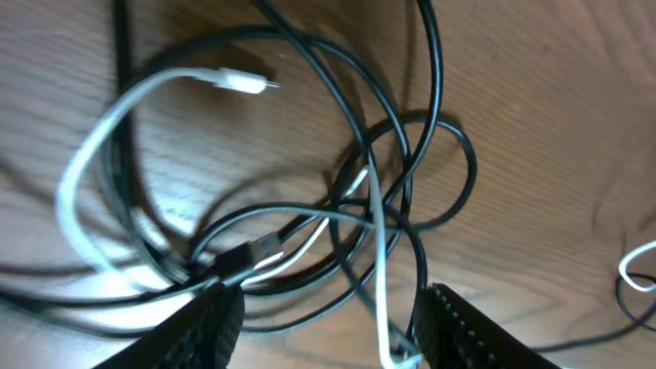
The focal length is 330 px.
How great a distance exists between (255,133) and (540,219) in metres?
0.225

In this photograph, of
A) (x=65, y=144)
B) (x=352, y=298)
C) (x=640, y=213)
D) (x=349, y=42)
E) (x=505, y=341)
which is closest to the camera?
(x=505, y=341)

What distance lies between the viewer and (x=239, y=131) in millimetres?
143

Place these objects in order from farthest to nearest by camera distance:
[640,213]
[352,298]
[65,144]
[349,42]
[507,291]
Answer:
[640,213], [507,291], [352,298], [349,42], [65,144]

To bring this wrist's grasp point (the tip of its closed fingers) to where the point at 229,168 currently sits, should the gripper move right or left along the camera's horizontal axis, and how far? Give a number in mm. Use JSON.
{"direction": "left", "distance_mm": 44}

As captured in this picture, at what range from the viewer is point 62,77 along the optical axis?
0.113 meters

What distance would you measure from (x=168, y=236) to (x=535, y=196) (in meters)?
0.237

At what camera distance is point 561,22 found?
0.609ft

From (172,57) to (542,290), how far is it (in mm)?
332

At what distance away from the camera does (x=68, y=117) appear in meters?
0.118

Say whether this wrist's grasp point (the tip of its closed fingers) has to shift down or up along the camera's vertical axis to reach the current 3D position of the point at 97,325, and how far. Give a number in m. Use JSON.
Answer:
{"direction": "down", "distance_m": 0.031}

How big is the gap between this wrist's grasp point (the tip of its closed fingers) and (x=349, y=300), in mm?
119

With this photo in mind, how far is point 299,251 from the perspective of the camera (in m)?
0.177

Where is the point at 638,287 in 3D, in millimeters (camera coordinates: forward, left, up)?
(367, -343, -114)

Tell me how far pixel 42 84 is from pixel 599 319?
503 mm

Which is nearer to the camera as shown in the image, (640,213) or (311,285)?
(311,285)

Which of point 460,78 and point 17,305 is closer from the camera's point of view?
point 17,305

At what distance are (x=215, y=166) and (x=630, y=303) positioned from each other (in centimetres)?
48.5

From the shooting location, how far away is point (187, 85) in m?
0.128

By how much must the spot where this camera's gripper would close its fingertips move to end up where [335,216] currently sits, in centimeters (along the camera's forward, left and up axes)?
(7.5, -0.4, 1.8)

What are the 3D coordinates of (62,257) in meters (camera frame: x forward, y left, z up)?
(0.135, 0.110, -0.030)

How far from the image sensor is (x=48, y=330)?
14.5 centimetres

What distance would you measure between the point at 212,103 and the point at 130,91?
0.029 meters

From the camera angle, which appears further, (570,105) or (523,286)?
(523,286)

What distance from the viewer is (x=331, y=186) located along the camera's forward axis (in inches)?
6.71

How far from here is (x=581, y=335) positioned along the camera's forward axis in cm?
36.4

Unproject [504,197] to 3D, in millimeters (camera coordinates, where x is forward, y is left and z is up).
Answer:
(225, -119, -8)
